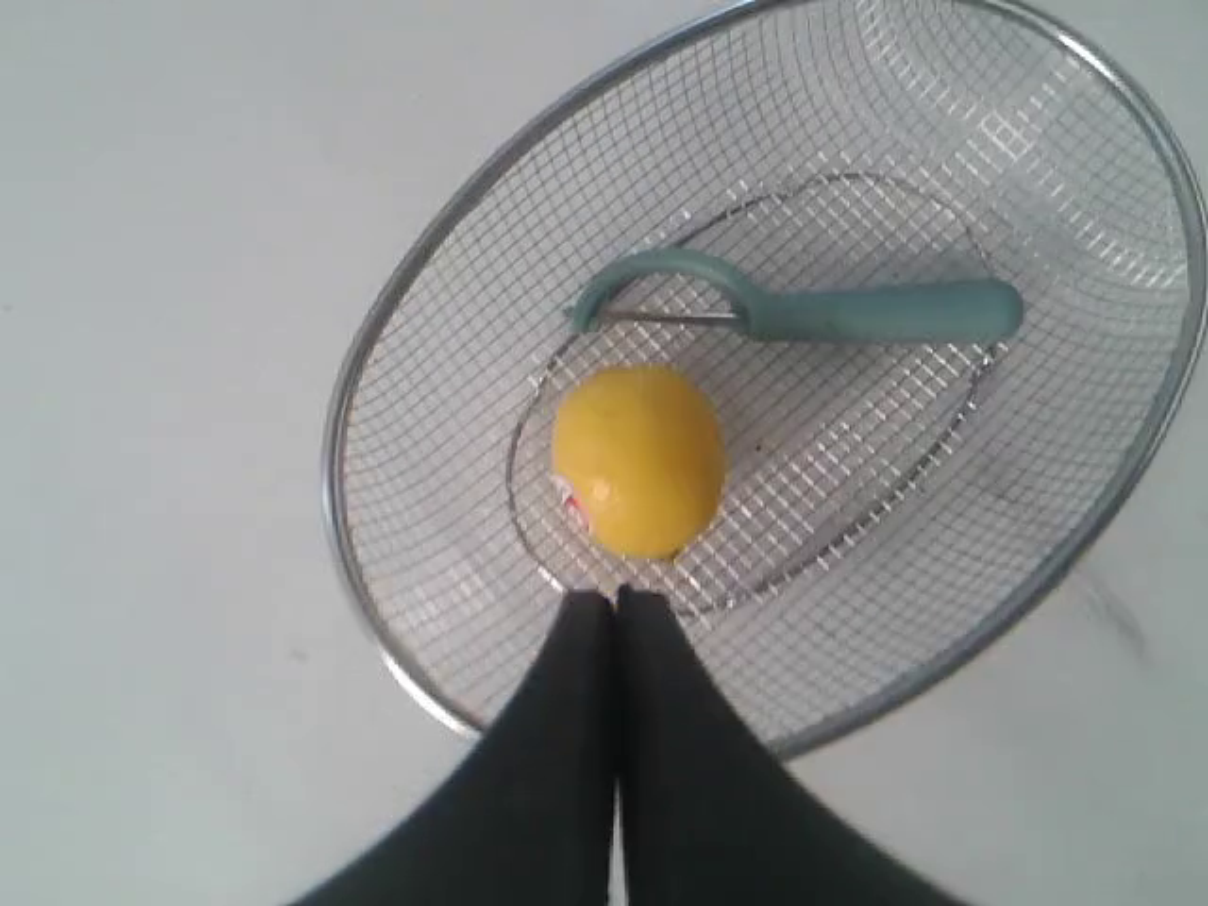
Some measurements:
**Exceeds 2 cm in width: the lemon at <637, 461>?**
Yes

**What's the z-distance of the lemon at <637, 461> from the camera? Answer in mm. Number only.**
291

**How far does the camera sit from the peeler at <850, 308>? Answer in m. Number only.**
0.332

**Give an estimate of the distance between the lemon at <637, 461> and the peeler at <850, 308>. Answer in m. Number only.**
0.102

